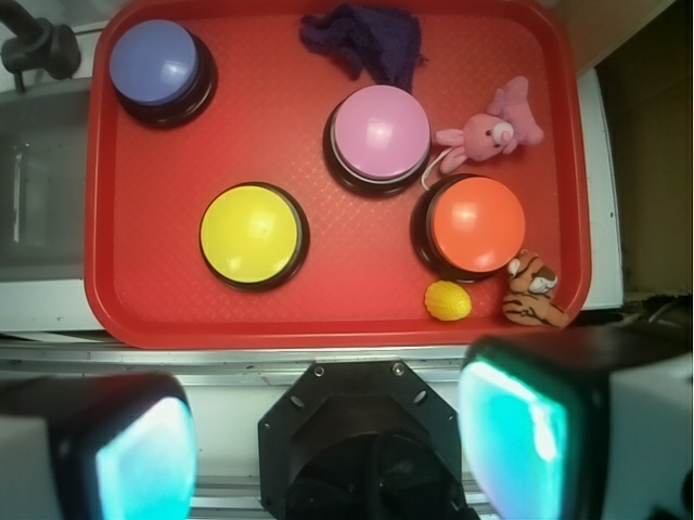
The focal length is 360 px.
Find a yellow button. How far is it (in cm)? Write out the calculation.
Pixel: (249, 232)
Edge pixels: (249, 185), (249, 283)
Size in pixels = 283 - 185 = 98 px
Real size ≈ 7.0 cm
Depth = focal length * real size / size in pixels = 360 * 7.0 / 98 = 25.7 cm
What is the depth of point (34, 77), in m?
0.29
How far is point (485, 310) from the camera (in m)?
0.29
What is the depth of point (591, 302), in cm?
29.5
